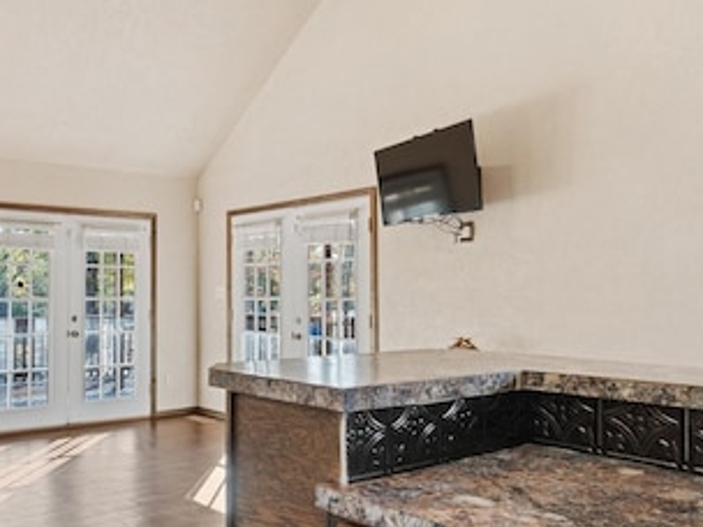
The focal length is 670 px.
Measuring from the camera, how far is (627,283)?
157 inches

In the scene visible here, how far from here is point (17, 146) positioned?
5605 mm

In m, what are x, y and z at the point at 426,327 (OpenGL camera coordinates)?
(0.48, -0.45, -4.88)

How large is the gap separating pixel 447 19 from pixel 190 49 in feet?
6.50

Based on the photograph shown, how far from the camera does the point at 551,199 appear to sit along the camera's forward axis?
4.30 m

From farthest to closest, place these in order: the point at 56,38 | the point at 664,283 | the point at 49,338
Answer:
1. the point at 49,338
2. the point at 56,38
3. the point at 664,283

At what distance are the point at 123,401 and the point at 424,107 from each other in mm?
3995

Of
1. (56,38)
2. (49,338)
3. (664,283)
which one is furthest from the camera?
(49,338)

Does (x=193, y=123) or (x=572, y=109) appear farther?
(x=193, y=123)

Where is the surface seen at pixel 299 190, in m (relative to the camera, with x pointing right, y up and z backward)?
(-0.48, 0.63, -5.93)

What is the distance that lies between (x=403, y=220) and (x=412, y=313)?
2.29ft

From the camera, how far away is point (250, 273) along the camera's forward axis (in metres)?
6.55

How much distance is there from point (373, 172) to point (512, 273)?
1.38 metres

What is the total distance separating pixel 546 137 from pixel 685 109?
0.70 meters

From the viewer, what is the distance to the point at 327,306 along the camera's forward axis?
5.75m

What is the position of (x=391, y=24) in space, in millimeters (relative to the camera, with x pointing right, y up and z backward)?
(237, 1700, -5102)

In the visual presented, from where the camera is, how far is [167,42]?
518 cm

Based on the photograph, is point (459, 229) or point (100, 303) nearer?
point (459, 229)

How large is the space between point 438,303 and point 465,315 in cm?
23

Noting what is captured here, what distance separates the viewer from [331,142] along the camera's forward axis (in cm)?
562

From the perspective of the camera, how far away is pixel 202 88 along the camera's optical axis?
19.2 ft

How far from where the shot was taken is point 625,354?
13.1 feet

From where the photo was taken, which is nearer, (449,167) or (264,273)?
(449,167)
